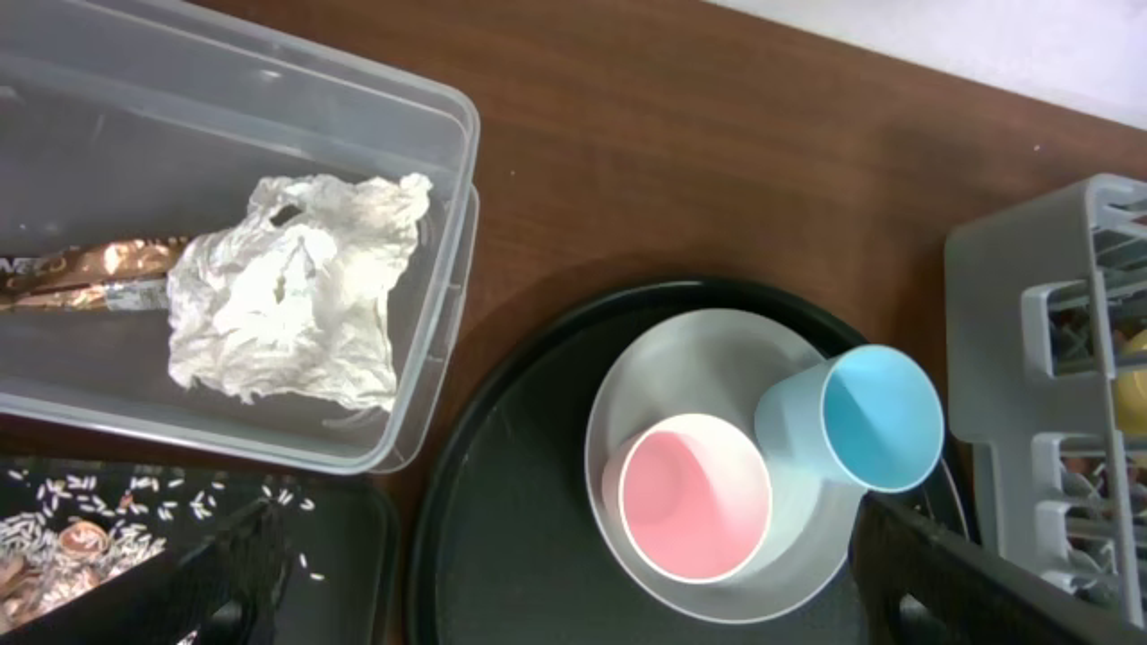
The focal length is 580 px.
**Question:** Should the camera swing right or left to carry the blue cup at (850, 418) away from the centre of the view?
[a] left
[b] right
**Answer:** [a]

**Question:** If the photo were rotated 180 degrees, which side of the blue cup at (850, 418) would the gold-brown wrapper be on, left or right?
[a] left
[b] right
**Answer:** [b]

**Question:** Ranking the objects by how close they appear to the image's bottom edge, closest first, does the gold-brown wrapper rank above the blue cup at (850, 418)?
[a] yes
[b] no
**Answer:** [b]

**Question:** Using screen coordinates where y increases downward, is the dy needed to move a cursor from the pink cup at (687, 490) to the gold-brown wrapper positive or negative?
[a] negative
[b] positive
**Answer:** [a]

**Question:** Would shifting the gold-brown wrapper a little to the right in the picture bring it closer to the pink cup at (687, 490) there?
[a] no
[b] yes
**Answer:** [b]

